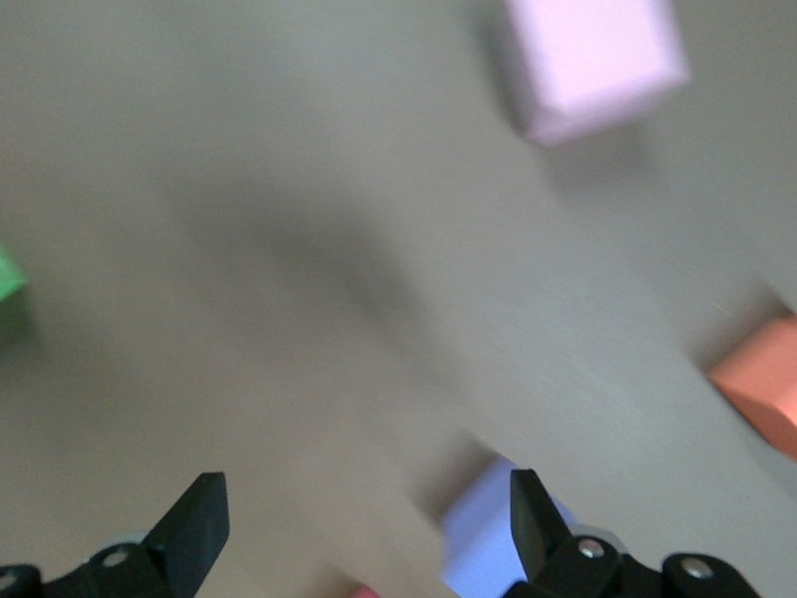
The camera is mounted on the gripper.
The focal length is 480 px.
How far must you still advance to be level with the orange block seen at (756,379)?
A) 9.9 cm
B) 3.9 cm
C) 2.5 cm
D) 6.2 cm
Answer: A)
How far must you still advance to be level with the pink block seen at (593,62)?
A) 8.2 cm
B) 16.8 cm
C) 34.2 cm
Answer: A)
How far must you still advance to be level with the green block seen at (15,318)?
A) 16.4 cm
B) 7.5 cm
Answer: A)
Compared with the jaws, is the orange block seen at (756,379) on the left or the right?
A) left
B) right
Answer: B)
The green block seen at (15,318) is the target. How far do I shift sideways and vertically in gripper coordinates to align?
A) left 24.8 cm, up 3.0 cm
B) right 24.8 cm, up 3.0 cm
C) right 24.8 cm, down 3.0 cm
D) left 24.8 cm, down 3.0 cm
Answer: A)
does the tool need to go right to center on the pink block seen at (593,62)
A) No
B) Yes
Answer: B)
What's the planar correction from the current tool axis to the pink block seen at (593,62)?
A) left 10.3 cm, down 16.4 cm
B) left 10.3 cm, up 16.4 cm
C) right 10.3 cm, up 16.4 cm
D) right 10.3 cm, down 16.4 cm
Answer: C)
